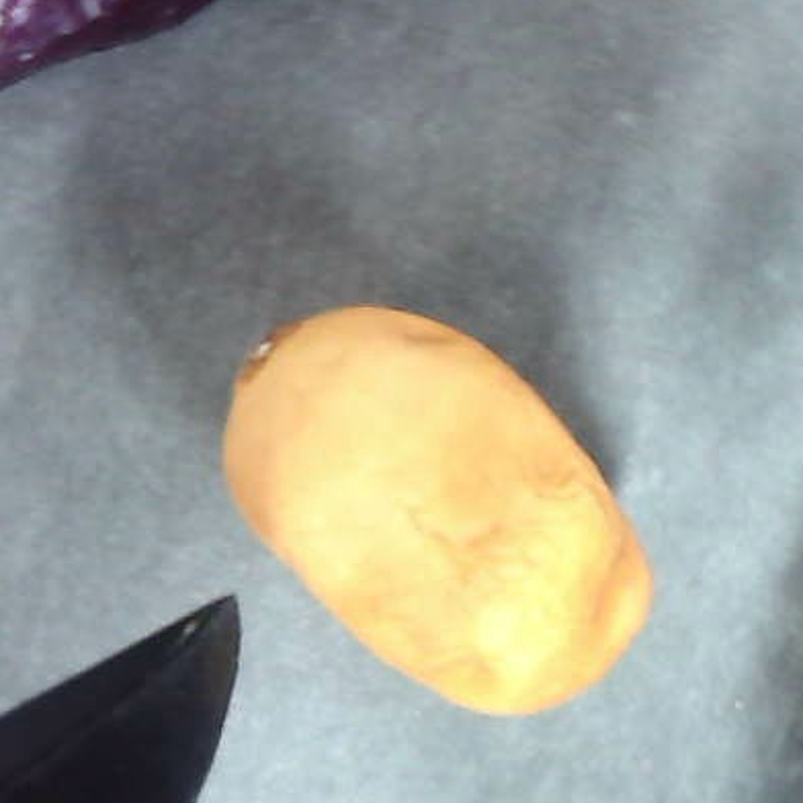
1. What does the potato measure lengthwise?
Probably 91 millimetres.
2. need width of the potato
Around 55 millimetres, I'd say.
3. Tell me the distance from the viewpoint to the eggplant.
About 152 millimetres from the camera.
